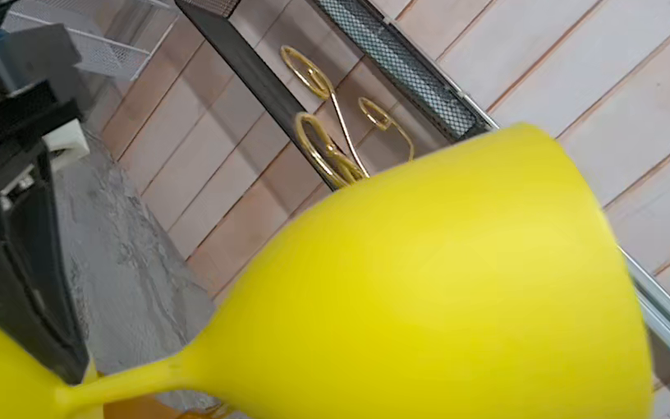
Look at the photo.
**Work out how far the spot at pixel (267, 23) is from the camera's viewpoint. [centimetres]**
71.5 cm

**How distant is the spot at pixel (267, 23) from the spot at pixel (447, 299)? [centimetres]**
64.0 cm

**How far away from the viewer does the spot at pixel (23, 195) sit? [centimetres]**
16.2 cm

